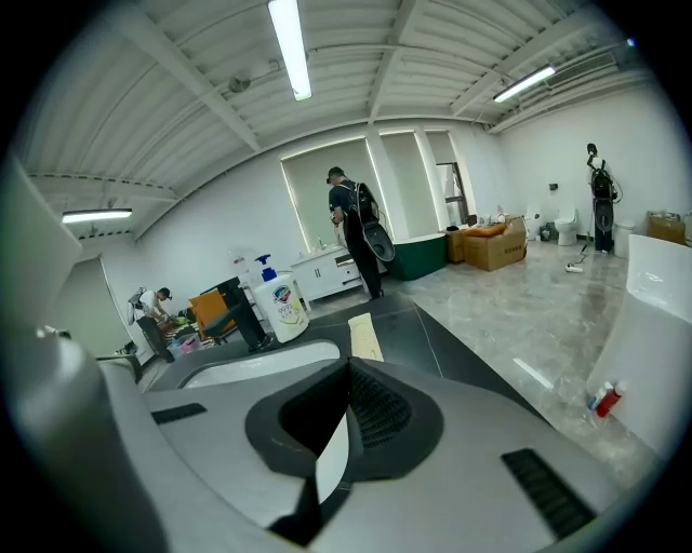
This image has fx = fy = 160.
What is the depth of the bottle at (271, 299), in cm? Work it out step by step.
Real size ≈ 9.0 cm
Edges: (259, 306), (294, 288)
Apparent size = sqrt((294 - 259)^2 + (306 - 288)^2) = 39 px
Depth = focal length * real size / apparent size = 160 * 9.0 / 39 = 36.9 cm
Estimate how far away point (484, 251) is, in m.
1.796
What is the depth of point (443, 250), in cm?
242.2
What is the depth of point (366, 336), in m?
0.308
